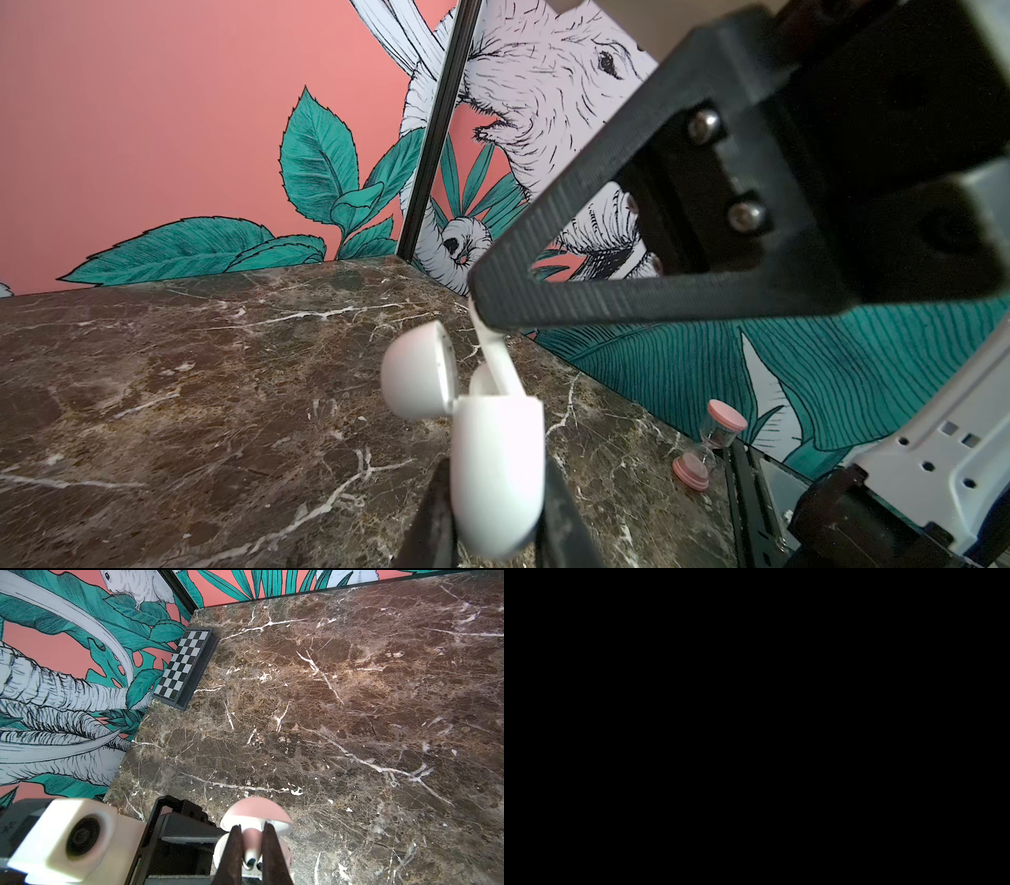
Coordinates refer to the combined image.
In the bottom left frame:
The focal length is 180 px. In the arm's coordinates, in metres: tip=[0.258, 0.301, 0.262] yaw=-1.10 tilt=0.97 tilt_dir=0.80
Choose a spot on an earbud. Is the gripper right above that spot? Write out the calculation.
Earbud: at (252, 851)
Going straight down, the gripper lands at: (250, 833)
Gap right in the picture ≈ 0.002 m
Gap up in the picture ≈ -0.008 m
Picture right, in the arm's axes = (cos(yaw), sin(yaw)) = (cos(-1.10), sin(-1.10)) = (0.454, -0.891)
Picture up, in the arm's axes = (-sin(yaw), cos(yaw)) = (0.891, 0.454)
Move = gap right * picture right + gap up * picture up = 0.002 * (0.454, -0.891) + (-0.008) * (0.891, 0.454) = (-0.006, -0.005) m
Target = tip + move = (0.258, 0.301) + (-0.006, -0.005) = (0.252, 0.296) m
Distance to move = sqrt((-0.006)^2 + (-0.005)^2) = 0.008 m
Lined up (within 0.02 m)? 0.008 < 0.02, so yes
